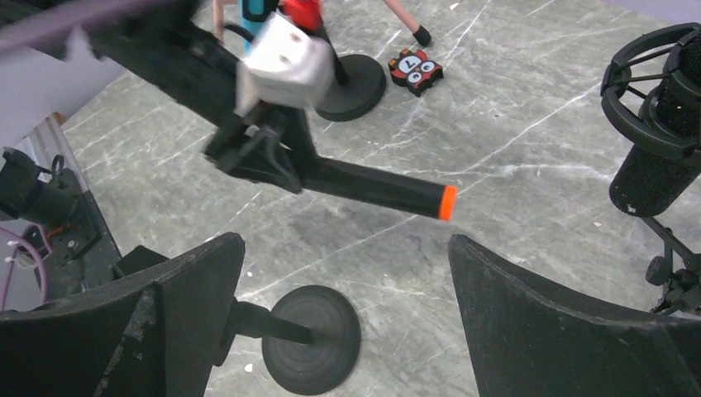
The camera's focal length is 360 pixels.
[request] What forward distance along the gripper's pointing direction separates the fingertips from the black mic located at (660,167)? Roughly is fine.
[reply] Roughly 8 centimetres.
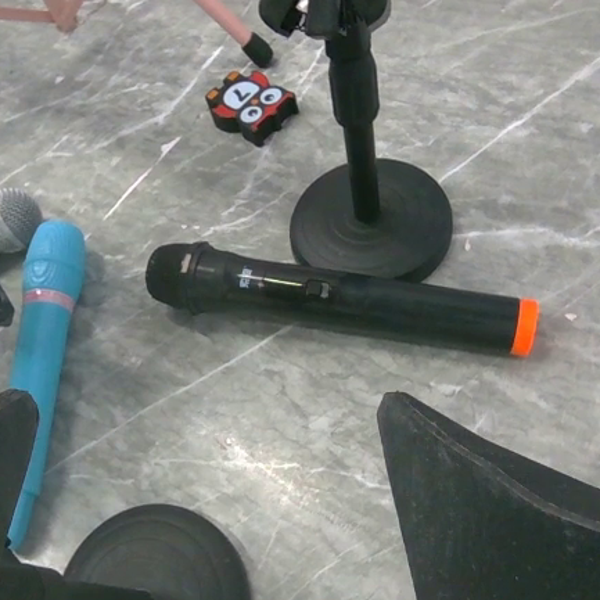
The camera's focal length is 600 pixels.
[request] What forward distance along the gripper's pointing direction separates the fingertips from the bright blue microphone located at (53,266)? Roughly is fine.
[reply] Roughly 23 centimetres.
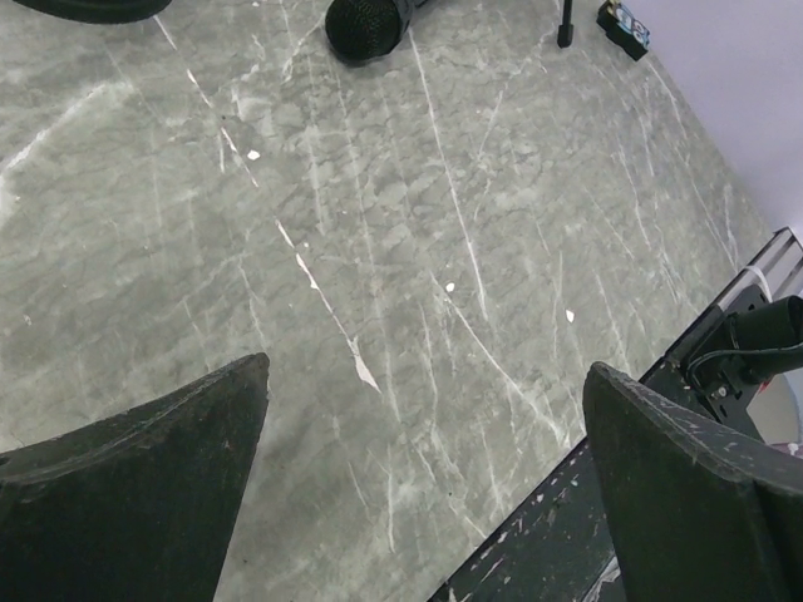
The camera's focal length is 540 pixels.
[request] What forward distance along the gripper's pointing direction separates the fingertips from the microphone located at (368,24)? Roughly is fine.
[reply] Roughly 28 centimetres.
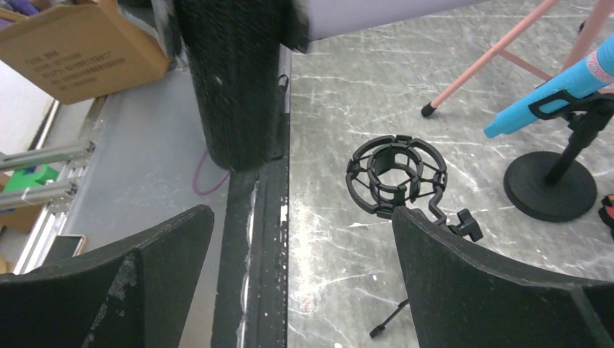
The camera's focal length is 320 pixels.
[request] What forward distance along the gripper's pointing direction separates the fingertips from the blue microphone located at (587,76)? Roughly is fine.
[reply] Roughly 18 centimetres.
